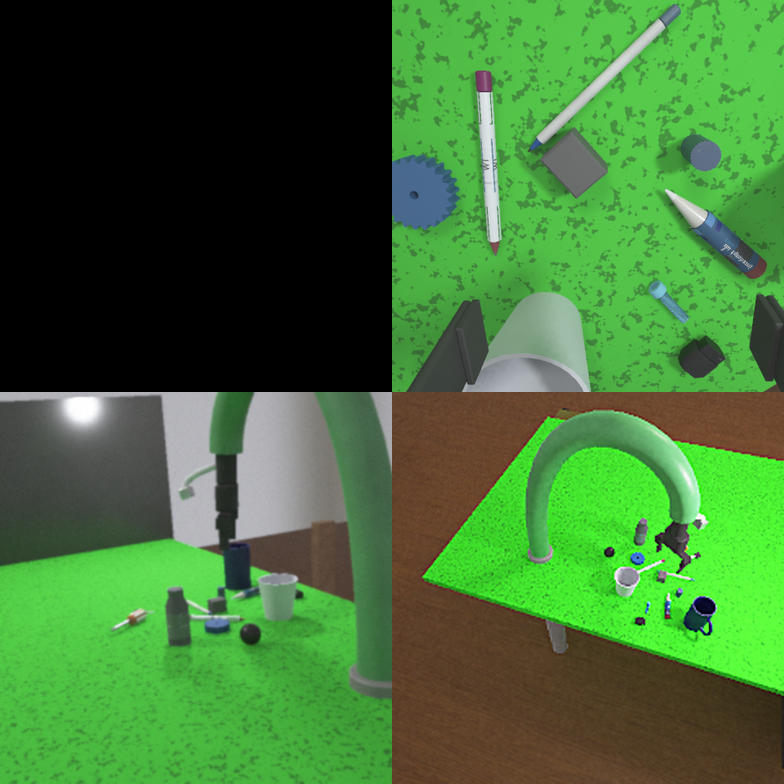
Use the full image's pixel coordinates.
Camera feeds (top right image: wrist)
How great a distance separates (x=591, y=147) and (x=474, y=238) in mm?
113

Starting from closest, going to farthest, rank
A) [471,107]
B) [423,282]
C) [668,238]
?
[471,107], [668,238], [423,282]

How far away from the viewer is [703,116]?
234 mm

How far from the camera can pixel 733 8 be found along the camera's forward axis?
213mm

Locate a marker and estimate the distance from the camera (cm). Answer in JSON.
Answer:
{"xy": [720, 238], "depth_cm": 24.1}

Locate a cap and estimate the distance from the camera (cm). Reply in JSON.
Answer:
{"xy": [701, 152], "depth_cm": 21.1}

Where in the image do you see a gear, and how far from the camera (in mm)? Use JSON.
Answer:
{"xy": [417, 191], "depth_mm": 244}

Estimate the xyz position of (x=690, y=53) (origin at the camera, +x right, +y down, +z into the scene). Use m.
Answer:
(0.065, -0.091, 0.222)

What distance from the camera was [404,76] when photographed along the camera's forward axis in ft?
0.77

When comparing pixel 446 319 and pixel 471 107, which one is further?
pixel 446 319

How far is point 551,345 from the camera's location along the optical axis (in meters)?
0.21

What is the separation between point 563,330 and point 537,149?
12.3 centimetres

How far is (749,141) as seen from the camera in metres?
0.24

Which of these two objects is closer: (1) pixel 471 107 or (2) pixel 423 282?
(1) pixel 471 107

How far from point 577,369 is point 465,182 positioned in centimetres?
14.5

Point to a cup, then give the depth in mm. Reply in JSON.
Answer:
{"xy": [536, 337], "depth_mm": 216}

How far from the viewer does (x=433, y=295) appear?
0.934 ft

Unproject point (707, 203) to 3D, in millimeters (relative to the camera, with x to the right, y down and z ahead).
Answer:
(87, 5, 252)

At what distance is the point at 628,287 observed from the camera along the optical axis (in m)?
0.28

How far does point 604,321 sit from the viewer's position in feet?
0.94

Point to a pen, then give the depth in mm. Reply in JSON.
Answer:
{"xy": [607, 75], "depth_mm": 222}

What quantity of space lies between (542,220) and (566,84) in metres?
0.10

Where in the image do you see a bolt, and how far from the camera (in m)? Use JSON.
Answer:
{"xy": [667, 300], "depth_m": 0.267}
